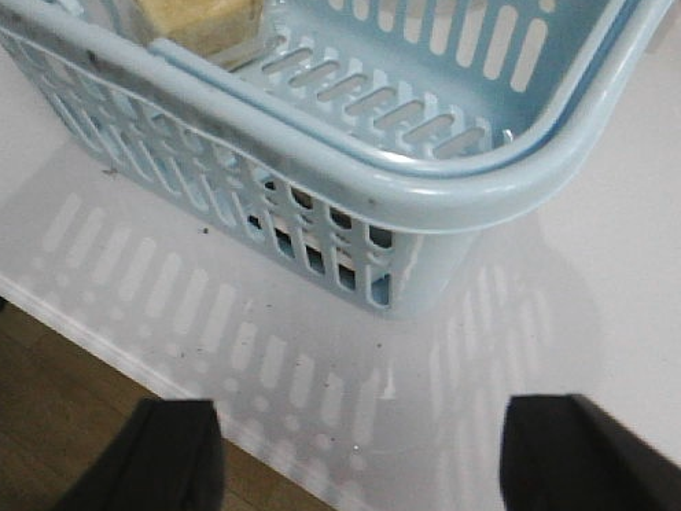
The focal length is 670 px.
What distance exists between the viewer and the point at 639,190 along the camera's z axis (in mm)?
422

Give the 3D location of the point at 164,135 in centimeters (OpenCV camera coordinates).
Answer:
(-8.2, -5.5, 31.5)

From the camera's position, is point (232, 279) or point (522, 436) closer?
point (522, 436)

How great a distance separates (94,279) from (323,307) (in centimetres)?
13.4

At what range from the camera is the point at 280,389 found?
0.365 m

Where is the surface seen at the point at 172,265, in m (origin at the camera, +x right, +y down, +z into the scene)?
(-0.099, 0.006, 0.398)

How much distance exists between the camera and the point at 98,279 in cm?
39.5

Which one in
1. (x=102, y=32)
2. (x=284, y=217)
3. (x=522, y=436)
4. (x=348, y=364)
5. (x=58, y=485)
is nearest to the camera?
(x=522, y=436)

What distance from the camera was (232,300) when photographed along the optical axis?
15.29 inches

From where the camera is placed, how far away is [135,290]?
39.2 cm

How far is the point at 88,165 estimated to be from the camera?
431 mm

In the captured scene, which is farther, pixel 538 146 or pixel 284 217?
pixel 284 217

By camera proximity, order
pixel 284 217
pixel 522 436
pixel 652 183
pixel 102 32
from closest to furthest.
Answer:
pixel 522 436
pixel 102 32
pixel 284 217
pixel 652 183

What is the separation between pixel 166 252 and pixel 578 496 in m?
0.345

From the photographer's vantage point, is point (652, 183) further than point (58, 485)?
No

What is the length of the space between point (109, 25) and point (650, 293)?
36.3cm

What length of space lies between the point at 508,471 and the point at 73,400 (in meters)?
1.281

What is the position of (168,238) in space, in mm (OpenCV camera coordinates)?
(-103, -10, 407)

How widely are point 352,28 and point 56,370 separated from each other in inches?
41.29

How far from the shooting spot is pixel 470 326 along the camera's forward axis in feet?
1.251

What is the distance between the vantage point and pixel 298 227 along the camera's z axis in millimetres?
320

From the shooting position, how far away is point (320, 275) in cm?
36.7

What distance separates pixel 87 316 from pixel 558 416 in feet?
1.094
